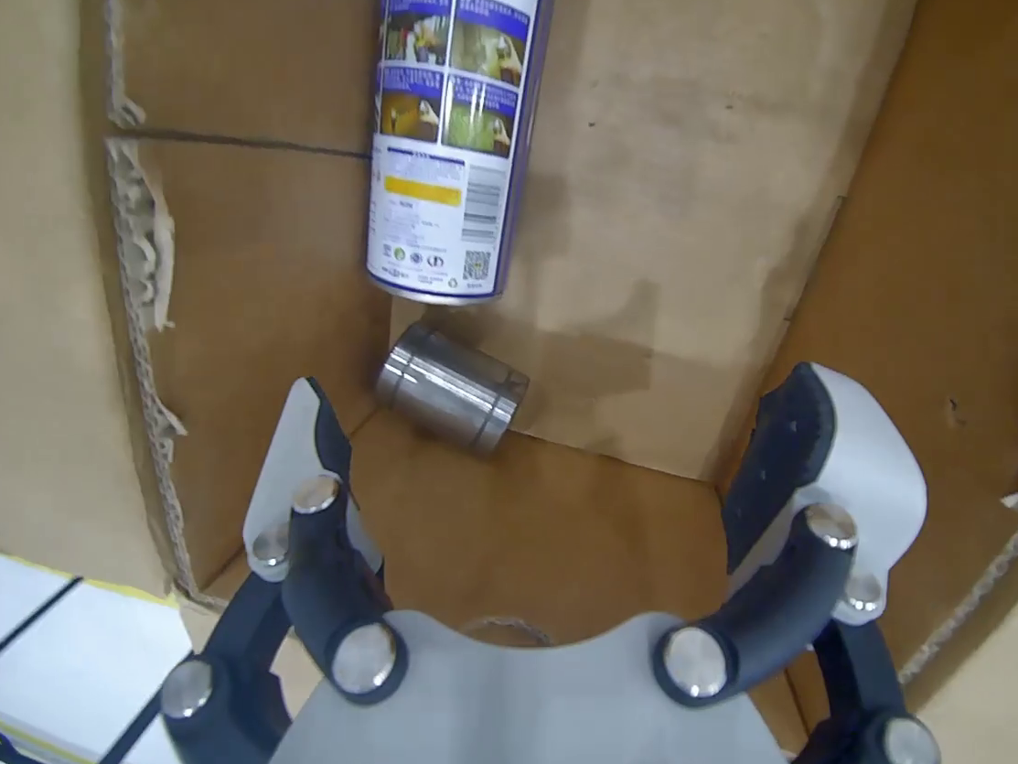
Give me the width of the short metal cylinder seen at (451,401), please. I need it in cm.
4.8 cm
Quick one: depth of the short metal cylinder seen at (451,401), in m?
0.216 m
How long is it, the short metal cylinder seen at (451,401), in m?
0.069 m
